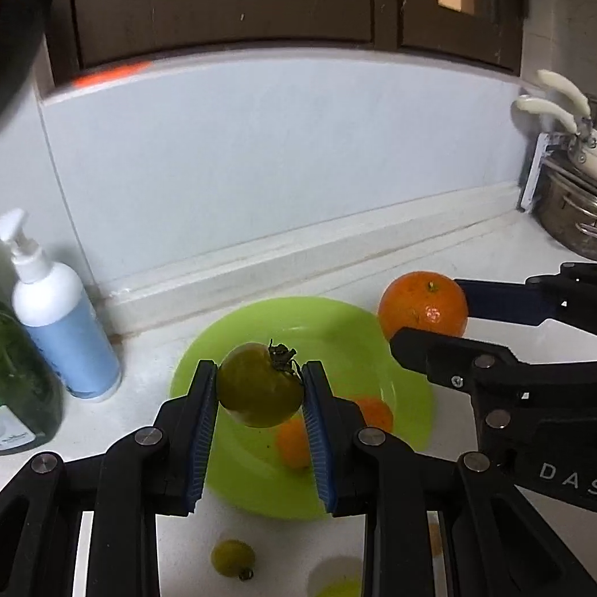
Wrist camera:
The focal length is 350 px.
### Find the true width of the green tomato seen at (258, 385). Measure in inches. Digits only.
1.0

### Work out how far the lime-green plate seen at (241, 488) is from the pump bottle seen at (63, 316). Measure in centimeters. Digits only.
17.6

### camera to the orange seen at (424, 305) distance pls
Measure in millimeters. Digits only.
134

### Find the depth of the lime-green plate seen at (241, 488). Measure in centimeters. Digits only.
21.7

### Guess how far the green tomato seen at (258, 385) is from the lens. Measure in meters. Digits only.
0.103

